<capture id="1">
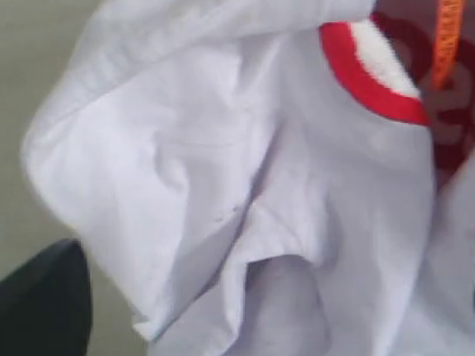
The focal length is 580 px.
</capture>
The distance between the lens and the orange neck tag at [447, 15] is 22.6cm.
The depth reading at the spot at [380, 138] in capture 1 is 23.4cm.
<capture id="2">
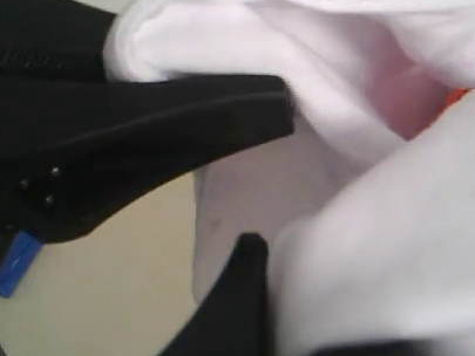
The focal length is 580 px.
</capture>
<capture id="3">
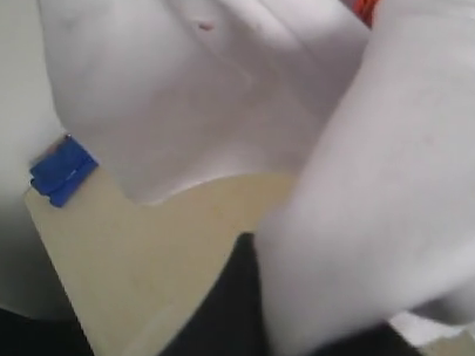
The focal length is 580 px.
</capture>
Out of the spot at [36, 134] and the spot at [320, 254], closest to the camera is the spot at [320, 254].
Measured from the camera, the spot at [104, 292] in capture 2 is 79.0cm away.
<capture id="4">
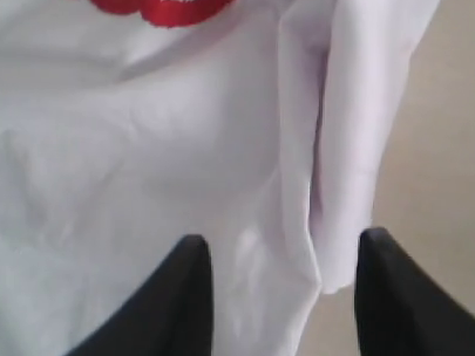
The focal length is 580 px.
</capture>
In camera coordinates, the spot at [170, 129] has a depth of 23.8cm.
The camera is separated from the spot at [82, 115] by 25.0cm.
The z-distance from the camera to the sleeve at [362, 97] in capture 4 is 20.8cm.
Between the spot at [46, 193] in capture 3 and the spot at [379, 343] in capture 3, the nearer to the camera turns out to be the spot at [379, 343] in capture 3.
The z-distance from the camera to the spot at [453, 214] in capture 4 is 20.4cm.
